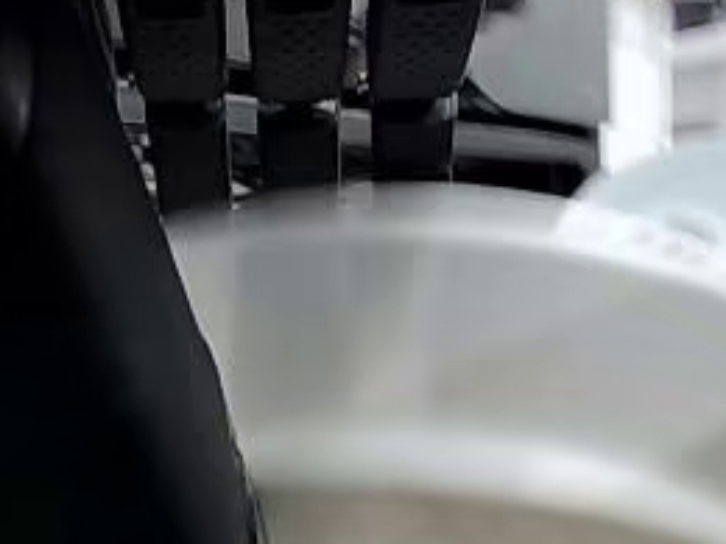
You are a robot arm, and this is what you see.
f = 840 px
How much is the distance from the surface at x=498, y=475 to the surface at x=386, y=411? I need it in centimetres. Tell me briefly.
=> Approximately 1.7 centimeters.
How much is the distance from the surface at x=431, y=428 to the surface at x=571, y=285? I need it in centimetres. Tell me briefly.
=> Approximately 2.4 centimeters.
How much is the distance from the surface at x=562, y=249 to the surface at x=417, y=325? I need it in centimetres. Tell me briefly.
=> Approximately 1.9 centimeters.
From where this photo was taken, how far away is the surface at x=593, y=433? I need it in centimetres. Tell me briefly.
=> 11.5 centimeters, roughly.
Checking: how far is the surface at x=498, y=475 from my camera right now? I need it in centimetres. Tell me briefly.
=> 11.2 centimeters from the camera.
